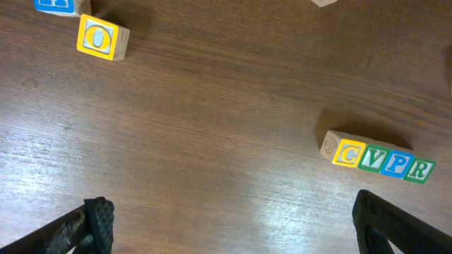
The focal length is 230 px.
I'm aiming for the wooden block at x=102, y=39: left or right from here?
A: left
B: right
A
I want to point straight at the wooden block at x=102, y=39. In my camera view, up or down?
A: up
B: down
A
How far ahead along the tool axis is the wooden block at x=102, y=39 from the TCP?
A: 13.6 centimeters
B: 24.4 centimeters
A
